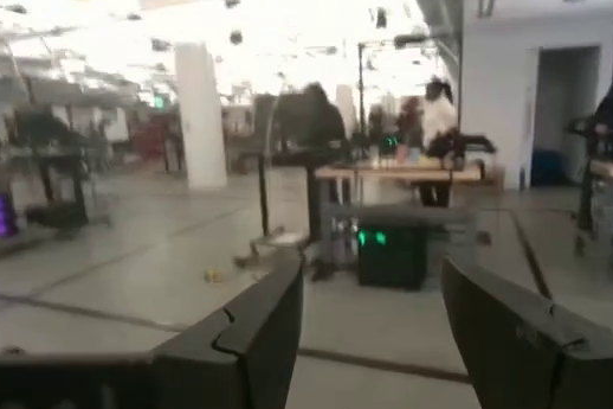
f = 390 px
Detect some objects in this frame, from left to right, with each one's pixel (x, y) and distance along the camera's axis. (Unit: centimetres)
1. white column: [200, 108], 551.8 cm
2. small yellow object: [211, 275], 317.4 cm
3. black computer tower: [392, 254], 283.2 cm
4. wooden workbench: [426, 170], 280.3 cm
5. blue bin: [547, 166], 595.5 cm

